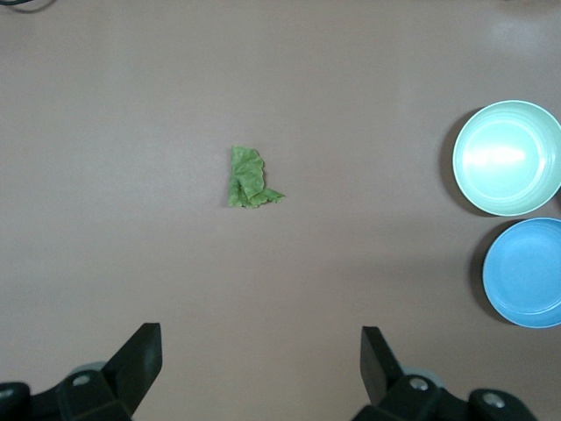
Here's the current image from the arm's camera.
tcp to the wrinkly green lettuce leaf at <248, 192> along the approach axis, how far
43.8 cm
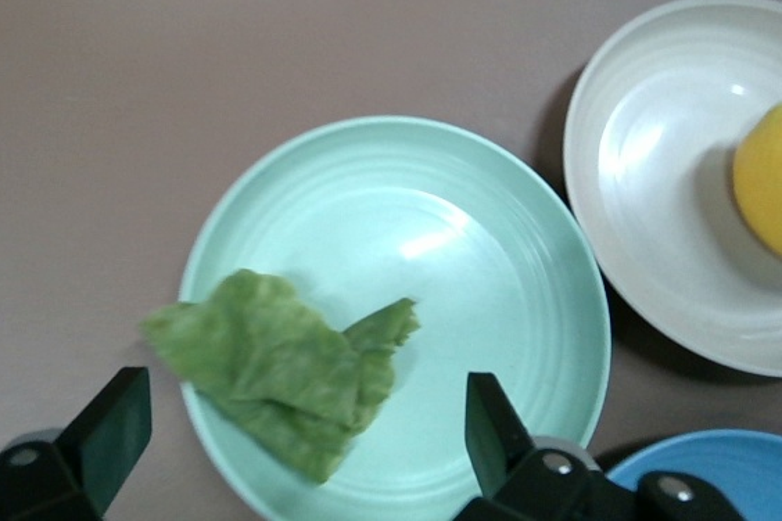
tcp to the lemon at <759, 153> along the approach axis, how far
11.7 cm
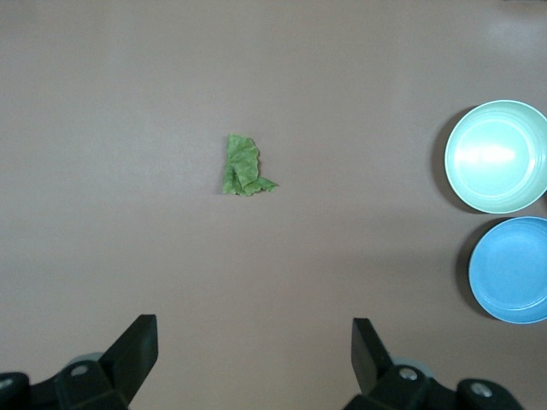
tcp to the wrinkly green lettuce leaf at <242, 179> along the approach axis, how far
43.2 cm
